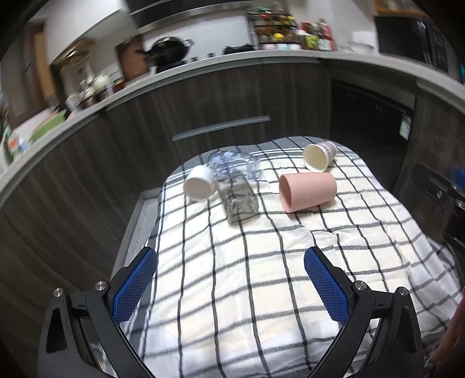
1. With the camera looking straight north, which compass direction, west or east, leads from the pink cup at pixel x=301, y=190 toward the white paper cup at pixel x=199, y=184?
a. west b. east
a
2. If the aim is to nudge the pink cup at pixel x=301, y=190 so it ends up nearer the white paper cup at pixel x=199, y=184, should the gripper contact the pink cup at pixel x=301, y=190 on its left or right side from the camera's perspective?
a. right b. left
a
